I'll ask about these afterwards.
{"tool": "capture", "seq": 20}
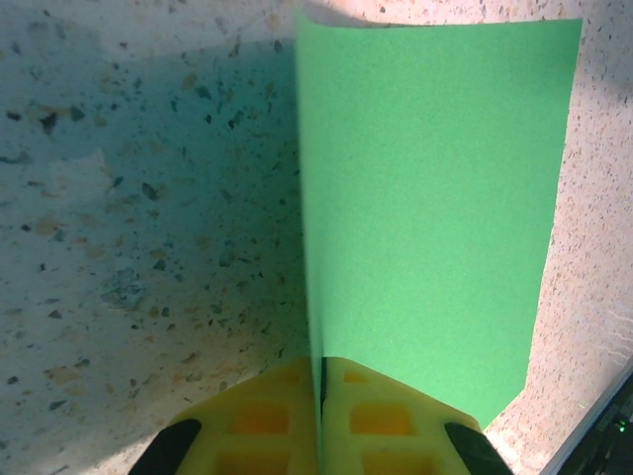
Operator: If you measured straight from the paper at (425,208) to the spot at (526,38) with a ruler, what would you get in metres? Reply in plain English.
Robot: Between the paper at (425,208) and the spot at (526,38), the distance is 0.071 metres.
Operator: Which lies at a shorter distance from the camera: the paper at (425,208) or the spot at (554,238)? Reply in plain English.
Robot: Between the paper at (425,208) and the spot at (554,238), the one that comes first in depth is the paper at (425,208).
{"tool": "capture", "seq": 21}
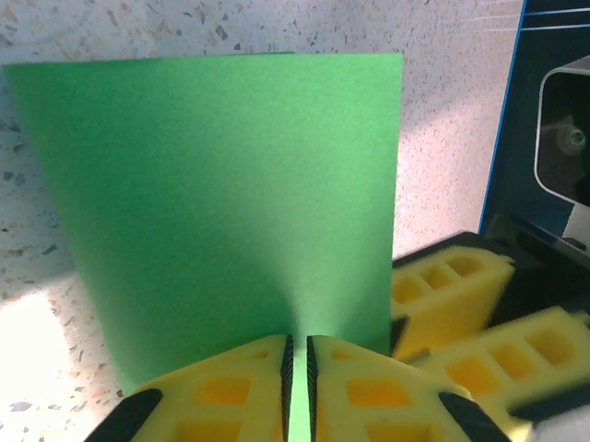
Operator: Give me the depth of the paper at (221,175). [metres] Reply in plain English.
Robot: In this image, the depth of the paper at (221,175) is roughly 0.072 metres.
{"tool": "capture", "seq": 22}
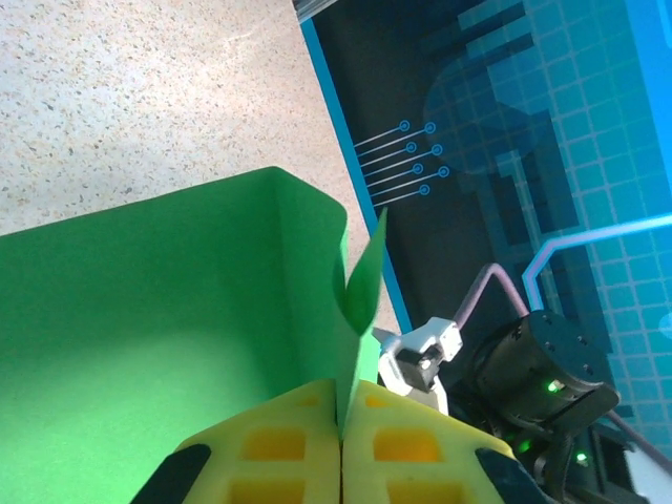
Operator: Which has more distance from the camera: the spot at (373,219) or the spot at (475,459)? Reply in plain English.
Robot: Depth comparison of the spot at (475,459) and the spot at (373,219): the farther is the spot at (373,219).
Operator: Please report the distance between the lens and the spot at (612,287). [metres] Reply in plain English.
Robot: The z-distance from the camera to the spot at (612,287) is 0.592 metres.
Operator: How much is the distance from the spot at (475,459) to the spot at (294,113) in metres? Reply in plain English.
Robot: The estimated distance from the spot at (294,113) to the spot at (475,459) is 0.553 metres.
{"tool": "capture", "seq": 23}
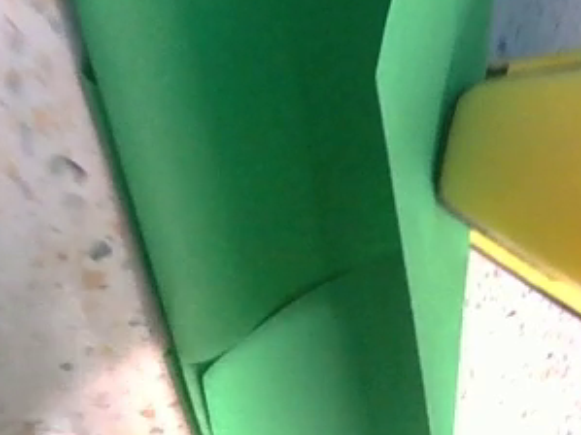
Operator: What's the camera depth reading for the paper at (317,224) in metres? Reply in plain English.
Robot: Along the camera's viewing axis, the paper at (317,224) is 0.118 metres out.
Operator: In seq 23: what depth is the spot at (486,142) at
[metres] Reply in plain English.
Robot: The camera sees the spot at (486,142) at a depth of 0.091 metres.
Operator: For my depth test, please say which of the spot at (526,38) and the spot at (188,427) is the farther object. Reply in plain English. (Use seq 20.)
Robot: Comparing the spot at (526,38) with the spot at (188,427), the object at greater depth is the spot at (526,38).
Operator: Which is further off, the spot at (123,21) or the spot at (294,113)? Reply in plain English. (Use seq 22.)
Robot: Comparing the spot at (123,21) with the spot at (294,113), the object at greater depth is the spot at (294,113).
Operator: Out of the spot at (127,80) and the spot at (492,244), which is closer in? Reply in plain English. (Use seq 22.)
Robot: Checking the spot at (127,80) against the spot at (492,244), the one with less depth is the spot at (127,80).
